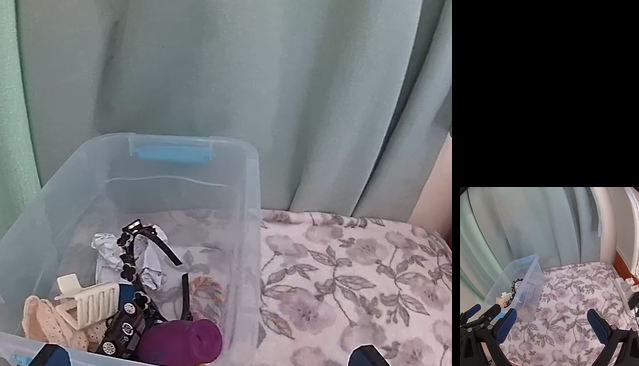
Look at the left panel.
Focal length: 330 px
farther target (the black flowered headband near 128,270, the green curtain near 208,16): the green curtain
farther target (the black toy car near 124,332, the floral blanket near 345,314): the floral blanket
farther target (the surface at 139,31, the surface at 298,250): the surface at 298,250
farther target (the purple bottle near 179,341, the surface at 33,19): the surface at 33,19
